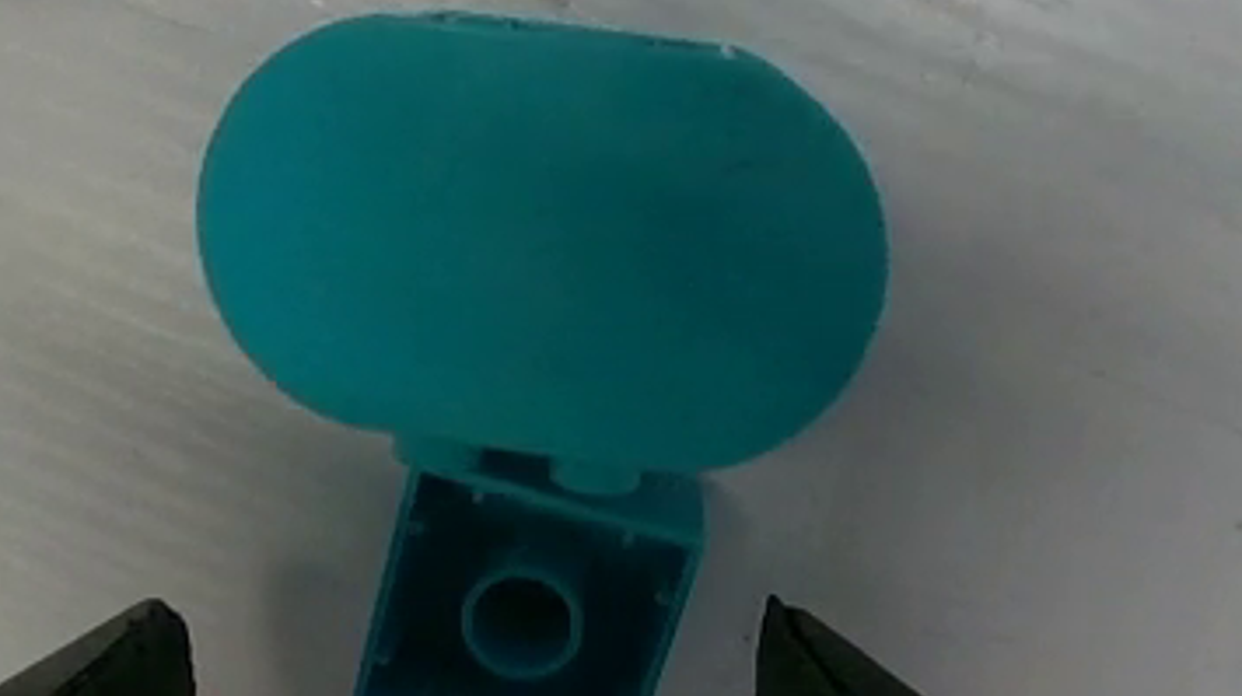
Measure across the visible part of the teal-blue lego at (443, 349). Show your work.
True size ~ 5.5 cm
Opposite edges: (206, 278), (769, 447)
Size in pixels = sqrt((769 - 206)**2 + (447 - 278)**2) = 588 px
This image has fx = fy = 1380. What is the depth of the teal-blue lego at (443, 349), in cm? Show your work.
Distance from the camera = focal length * true size / size in pixels = 1380 * 5.5 / 588 = 12.9 cm
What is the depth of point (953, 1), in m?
0.142
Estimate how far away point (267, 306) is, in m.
0.128
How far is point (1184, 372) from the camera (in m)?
0.153
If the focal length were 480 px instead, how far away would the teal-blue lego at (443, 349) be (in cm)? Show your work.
Distance from the camera = focal length * true size / size in pixels = 480 * 5.5 / 588 = 4.5 cm
